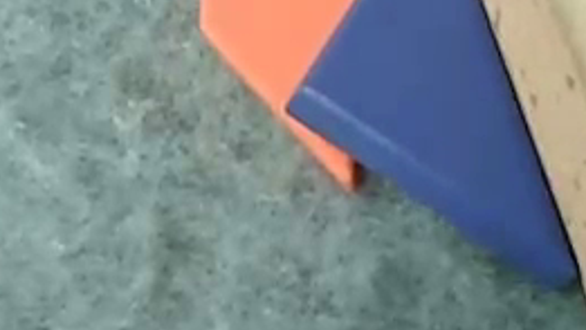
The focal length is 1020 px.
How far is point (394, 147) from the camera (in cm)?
13.5
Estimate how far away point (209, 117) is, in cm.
14.5
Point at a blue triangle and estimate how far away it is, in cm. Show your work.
Position in the image: (407, 88)
Endpoints: (338, 144), (507, 82)
Size in pixels = √((507 - 338)² + (144 - 82)²) = 180 px
Physical size ≈ 2.4 cm
Distance = focal length · physical size / size in pixels = 1020 · 2.4 / 180 = 13.6 cm
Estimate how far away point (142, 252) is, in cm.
14.2
